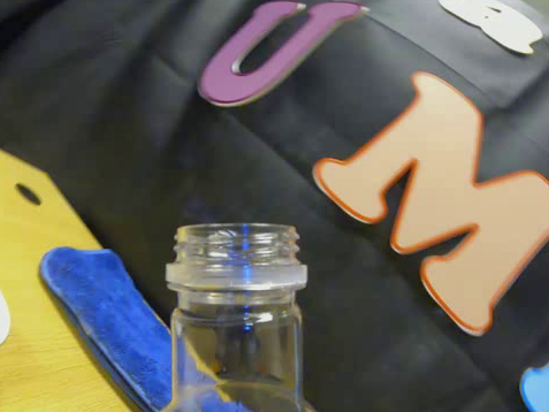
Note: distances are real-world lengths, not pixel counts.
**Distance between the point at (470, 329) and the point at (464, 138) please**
About 0.360m.

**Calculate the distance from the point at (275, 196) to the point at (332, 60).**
About 0.315m.

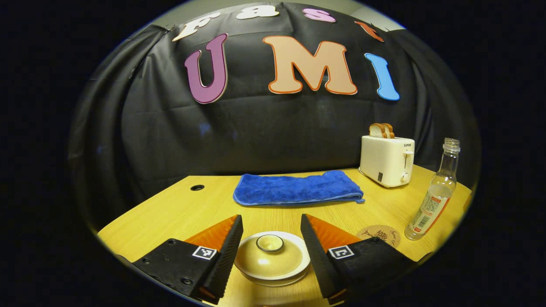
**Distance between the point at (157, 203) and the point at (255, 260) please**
About 0.402m.

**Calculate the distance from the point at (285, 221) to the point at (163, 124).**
About 0.653m.

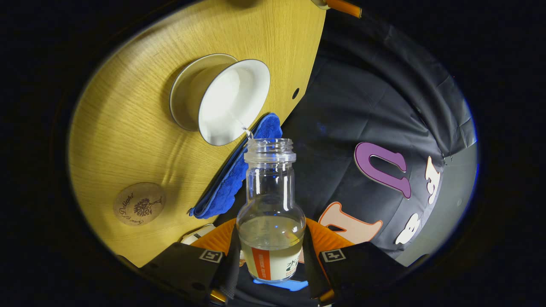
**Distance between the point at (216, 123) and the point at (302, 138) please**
About 0.453m.

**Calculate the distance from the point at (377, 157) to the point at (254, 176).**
About 0.570m.

